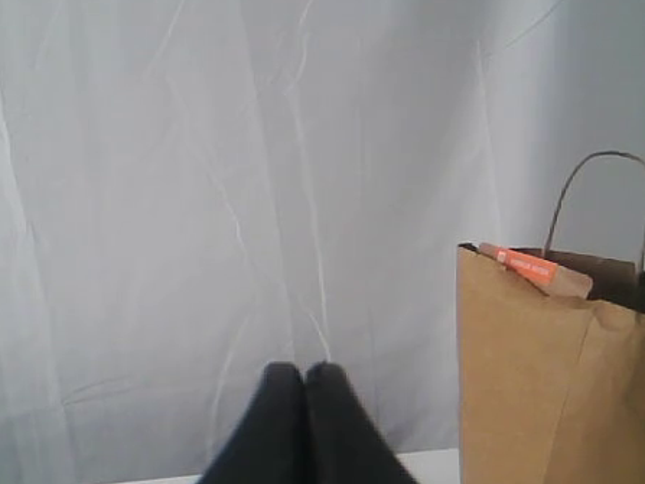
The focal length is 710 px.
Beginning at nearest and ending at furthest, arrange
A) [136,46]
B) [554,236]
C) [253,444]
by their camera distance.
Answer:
[253,444] → [136,46] → [554,236]

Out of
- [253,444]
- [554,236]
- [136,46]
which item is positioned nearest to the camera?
[253,444]

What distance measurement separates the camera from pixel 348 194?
2.670 feet

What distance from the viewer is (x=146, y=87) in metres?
0.75

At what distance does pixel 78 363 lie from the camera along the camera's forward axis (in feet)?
2.64

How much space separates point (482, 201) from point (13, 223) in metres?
0.53

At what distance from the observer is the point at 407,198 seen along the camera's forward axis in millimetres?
824

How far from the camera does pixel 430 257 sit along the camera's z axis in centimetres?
84.1

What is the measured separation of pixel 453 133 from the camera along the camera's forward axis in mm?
810

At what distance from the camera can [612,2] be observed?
77.1 centimetres

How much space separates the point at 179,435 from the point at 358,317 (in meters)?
0.25

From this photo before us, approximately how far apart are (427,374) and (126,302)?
36.5cm

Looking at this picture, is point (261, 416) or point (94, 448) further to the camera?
point (94, 448)

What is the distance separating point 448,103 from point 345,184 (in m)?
0.14

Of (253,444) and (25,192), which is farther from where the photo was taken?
(25,192)

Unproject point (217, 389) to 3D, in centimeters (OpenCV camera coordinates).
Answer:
(-12.3, 17.1, 83.0)

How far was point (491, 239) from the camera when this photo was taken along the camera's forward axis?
84.6 centimetres

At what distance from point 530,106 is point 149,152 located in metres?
0.43

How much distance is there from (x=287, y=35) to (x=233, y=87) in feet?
0.27

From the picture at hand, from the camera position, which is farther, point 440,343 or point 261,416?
point 440,343

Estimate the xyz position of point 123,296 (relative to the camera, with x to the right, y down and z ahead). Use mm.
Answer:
(-225, 62, 799)

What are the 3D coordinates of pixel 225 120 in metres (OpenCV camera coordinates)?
(-0.106, -0.133, 0.774)

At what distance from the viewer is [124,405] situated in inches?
32.21
